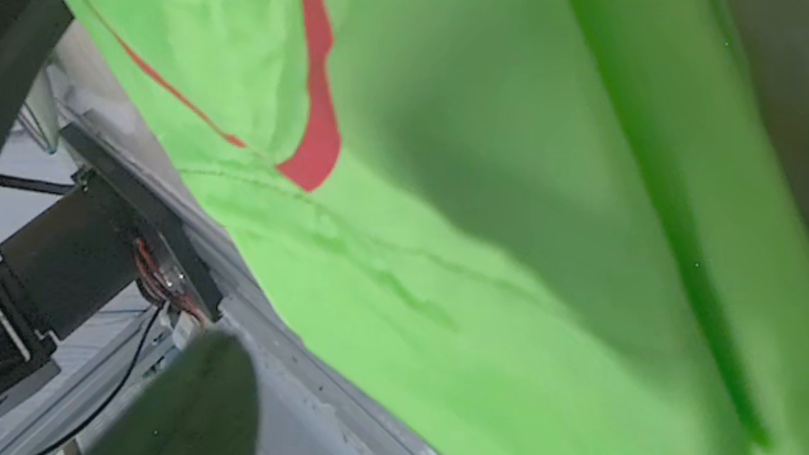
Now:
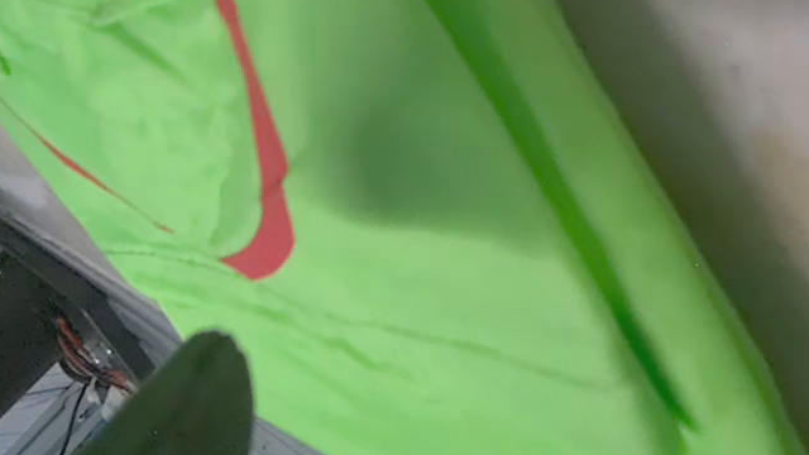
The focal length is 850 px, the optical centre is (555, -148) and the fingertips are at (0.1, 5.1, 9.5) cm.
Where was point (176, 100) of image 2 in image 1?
out of view
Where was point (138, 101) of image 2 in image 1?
out of view
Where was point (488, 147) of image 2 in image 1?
[549, 26]
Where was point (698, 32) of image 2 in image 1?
out of view
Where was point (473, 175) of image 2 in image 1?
[530, 63]
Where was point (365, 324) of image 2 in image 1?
[412, 252]
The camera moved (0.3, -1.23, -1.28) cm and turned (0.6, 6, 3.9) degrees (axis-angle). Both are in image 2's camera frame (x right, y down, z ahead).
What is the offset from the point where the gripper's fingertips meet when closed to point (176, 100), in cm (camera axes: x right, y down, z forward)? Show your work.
Same point in image 1: out of view, so can't triangulate
Depth by eye ≈ 12.9 cm
Right of the camera ≈ -5.8 cm
Down from the camera ≈ 3.5 cm
From the fingertips = (right, down, depth) - fingertips = (-5.8, 3.5, 12.9) - (0.1, 5.1, 9.5) = (-5.9, -1.6, 3.4) cm
Between the fingers? no
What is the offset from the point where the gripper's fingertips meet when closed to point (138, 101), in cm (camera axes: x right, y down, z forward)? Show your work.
Same point in image 1: out of view, so can't triangulate
Depth by eye ≈ 14.0 cm
Right of the camera ≈ -6.9 cm
Down from the camera ≈ 3.8 cm
From the fingertips = (right, down, depth) - fingertips = (-6.9, 3.8, 14.0) - (0.1, 5.1, 9.5) = (-7.0, -1.3, 4.5) cm
Between the fingers? no
